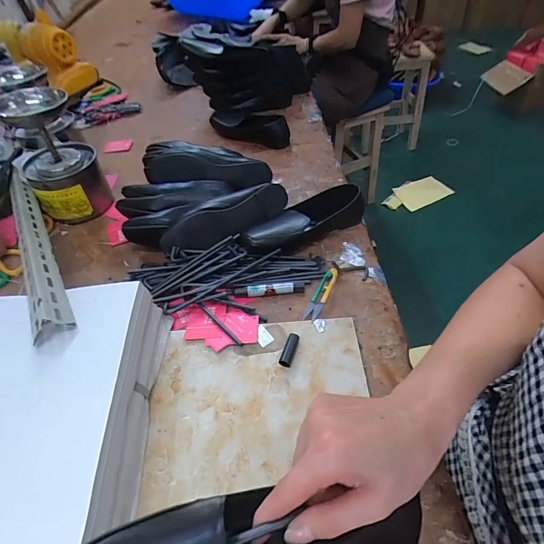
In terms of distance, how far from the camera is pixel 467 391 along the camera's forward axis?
266 mm

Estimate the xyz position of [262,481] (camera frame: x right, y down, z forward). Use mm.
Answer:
(-10, 225, 374)

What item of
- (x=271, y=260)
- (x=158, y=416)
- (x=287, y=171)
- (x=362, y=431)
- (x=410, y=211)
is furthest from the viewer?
(x=410, y=211)

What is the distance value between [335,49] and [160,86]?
66.1 cm

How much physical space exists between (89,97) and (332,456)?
1.323 m

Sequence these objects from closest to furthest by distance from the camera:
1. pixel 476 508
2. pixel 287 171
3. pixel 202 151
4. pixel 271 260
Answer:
1. pixel 476 508
2. pixel 271 260
3. pixel 202 151
4. pixel 287 171

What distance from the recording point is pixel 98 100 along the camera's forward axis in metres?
1.138

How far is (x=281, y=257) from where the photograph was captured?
0.589m

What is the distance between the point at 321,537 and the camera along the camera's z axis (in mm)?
215

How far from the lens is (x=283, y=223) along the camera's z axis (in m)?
0.612

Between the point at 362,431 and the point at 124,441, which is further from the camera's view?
the point at 124,441

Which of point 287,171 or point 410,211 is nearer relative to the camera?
point 287,171

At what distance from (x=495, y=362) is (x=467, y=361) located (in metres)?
0.032

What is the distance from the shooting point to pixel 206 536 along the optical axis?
0.214 m

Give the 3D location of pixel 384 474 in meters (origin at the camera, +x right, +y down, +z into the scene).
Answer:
(0.069, 0.123, 0.212)

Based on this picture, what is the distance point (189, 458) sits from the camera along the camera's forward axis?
1.297 feet

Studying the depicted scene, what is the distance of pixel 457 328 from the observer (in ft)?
1.032

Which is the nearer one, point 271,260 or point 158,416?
point 158,416

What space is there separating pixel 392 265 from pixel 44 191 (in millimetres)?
1735

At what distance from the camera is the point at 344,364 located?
17.99 inches

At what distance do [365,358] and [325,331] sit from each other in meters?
0.065

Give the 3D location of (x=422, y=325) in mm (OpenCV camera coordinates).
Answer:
(918, 326, 2124)

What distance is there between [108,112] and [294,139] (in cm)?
57.0
